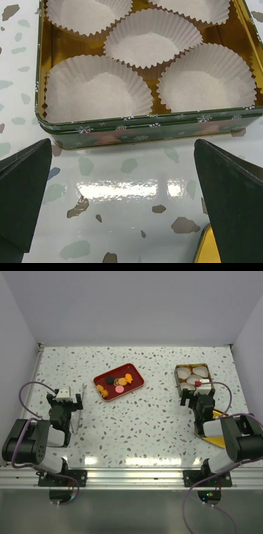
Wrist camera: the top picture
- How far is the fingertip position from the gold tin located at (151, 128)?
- Approximately 0.031 m.
